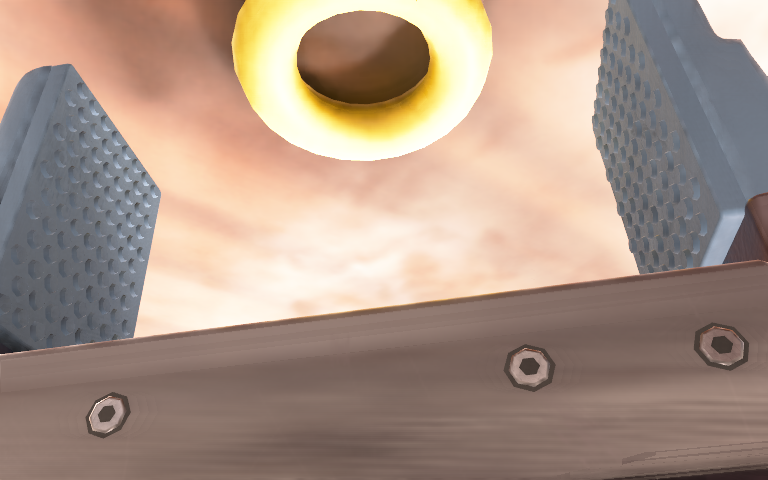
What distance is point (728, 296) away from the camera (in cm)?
6.4

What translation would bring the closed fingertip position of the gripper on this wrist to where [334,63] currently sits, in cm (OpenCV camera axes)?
(-0.5, -1.4, 2.7)

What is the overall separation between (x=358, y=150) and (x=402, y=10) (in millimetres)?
40

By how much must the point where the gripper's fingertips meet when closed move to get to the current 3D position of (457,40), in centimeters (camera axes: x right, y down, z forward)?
(2.1, -1.3, 0.7)

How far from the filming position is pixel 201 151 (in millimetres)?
178

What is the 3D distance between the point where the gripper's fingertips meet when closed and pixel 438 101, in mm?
29

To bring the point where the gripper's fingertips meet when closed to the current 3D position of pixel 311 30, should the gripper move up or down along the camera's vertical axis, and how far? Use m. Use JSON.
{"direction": "up", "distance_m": 0.019}

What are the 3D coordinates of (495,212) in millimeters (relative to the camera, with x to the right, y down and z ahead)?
(35, -9, 206)

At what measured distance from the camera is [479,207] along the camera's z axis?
0.203 metres

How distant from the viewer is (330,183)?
0.626 feet

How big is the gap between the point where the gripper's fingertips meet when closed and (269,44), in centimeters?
2.1

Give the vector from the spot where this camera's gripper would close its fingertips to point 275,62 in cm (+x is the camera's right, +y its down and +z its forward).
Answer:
(-1.7, -1.0, 1.0)

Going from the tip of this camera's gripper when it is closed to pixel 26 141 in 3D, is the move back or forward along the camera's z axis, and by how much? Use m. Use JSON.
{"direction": "back", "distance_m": 0.021}

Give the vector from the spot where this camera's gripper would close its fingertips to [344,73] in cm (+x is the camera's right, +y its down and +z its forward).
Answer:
(-0.3, -1.2, 3.0)

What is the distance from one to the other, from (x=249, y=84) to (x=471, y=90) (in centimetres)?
4.9

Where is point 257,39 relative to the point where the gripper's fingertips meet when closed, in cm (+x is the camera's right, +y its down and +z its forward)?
(-2.0, -1.3, 0.6)

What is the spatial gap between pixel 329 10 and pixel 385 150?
0.041 metres

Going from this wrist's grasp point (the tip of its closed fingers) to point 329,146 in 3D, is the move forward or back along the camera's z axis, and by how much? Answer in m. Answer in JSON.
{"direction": "forward", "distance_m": 0.031}

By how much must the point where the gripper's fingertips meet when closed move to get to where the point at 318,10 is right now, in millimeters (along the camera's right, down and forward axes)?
(-7, -17, 0)

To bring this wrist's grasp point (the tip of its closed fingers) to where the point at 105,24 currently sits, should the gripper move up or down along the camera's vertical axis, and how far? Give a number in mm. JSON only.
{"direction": "up", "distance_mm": 19}
